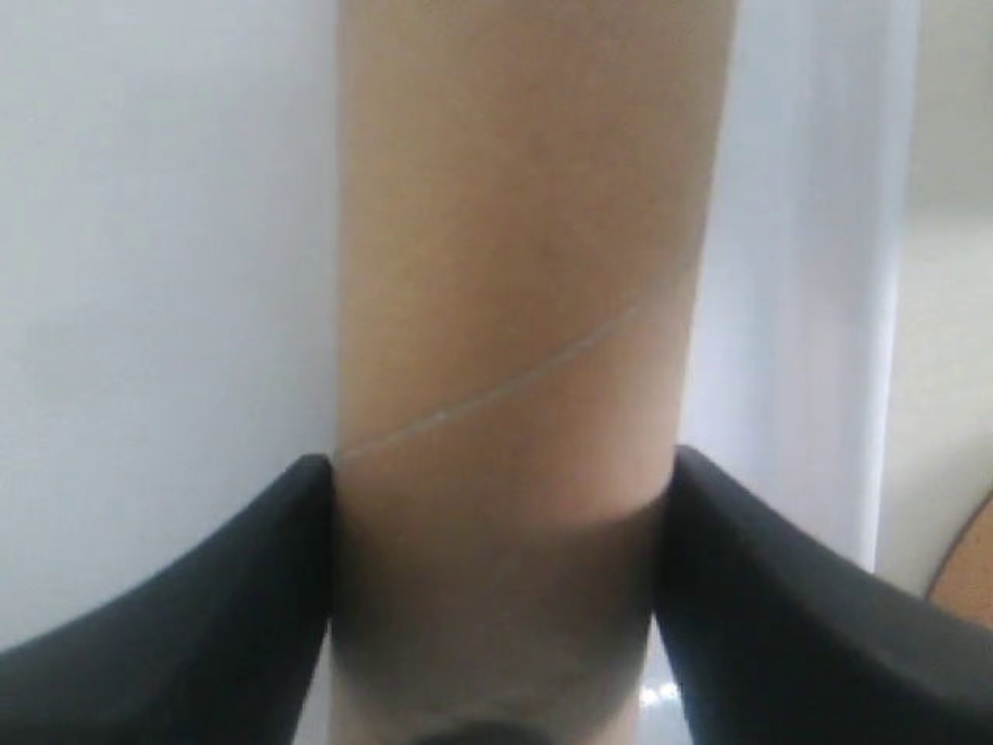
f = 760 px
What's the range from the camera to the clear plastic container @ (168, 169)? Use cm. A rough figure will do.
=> 11 cm
